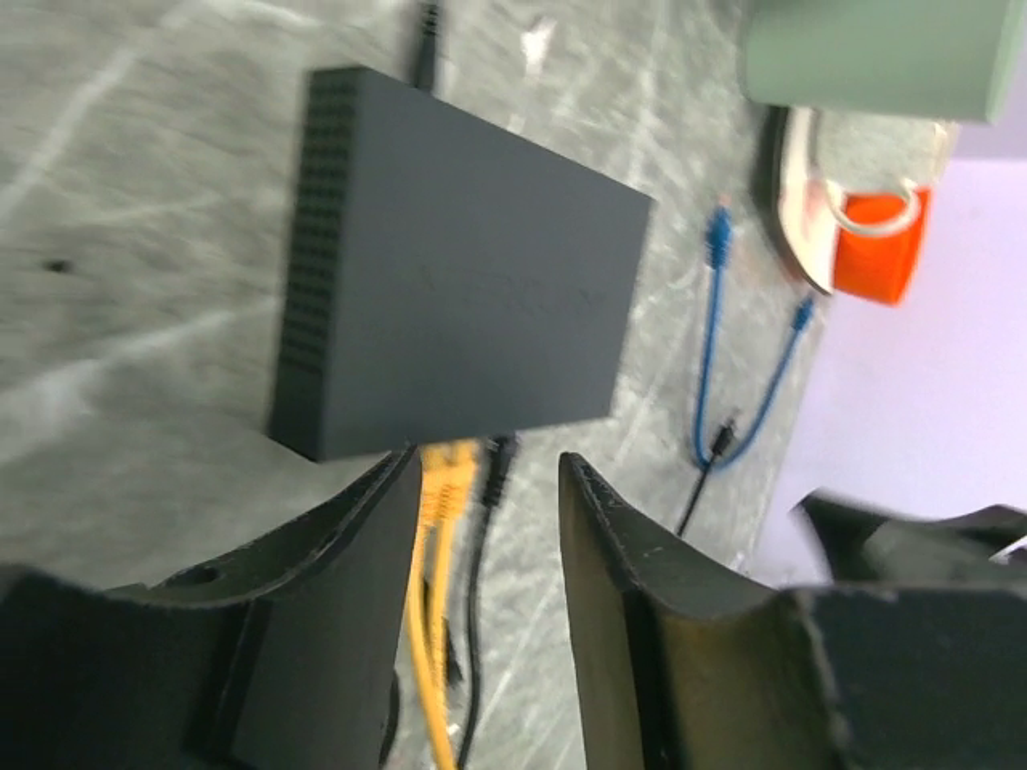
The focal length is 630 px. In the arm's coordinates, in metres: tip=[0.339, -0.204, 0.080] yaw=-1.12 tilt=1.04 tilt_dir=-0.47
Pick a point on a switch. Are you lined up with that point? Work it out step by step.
Switch: pixel (458, 273)
Going straight down, the gripper lands at: (367, 422)
Error right in the picture ≈ 0.036 m
Error up in the picture ≈ 0.037 m
Picture right, in the arm's axes = (cos(yaw), sin(yaw)) = (cos(-1.12), sin(-1.12)) = (0.436, -0.900)
Picture up, in the arm's axes = (-sin(yaw), cos(yaw)) = (0.900, 0.436)
Move = error right · picture right + error up · picture up = 0.036 · (0.436, -0.900) + 0.037 · (0.900, 0.436) = (0.049, -0.016) m
Target = tip + move = (0.339, -0.204) + (0.049, -0.016) = (0.388, -0.220) m
Length of the move = √(0.049² + (-0.016)²) = 0.052 m
Lined up (within 0.02 m)? 0.052 ≥ 0.02, so no
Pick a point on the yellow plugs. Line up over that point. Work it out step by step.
Yellow plugs: pixel (445, 475)
Going straight down, the gripper lands at: (367, 422)
Error right in the picture ≈ 0.039 m
Error up in the picture ≈ -0.034 m
Picture right, in the arm's axes = (cos(yaw), sin(yaw)) = (cos(-1.12), sin(-1.12)) = (0.436, -0.900)
Picture up, in the arm's axes = (-sin(yaw), cos(yaw)) = (0.900, 0.436)
Move = error right · picture right + error up · picture up = 0.039 · (0.436, -0.900) + (-0.034) · (0.900, 0.436) = (-0.014, -0.050) m
Target = tip + move = (0.339, -0.204) + (-0.014, -0.050) = (0.325, -0.254) m
Length of the move = √((-0.014)² + (-0.050)²) = 0.052 m
Lined up before moving (within 0.02 m)? 0.052 ≥ 0.02, so no
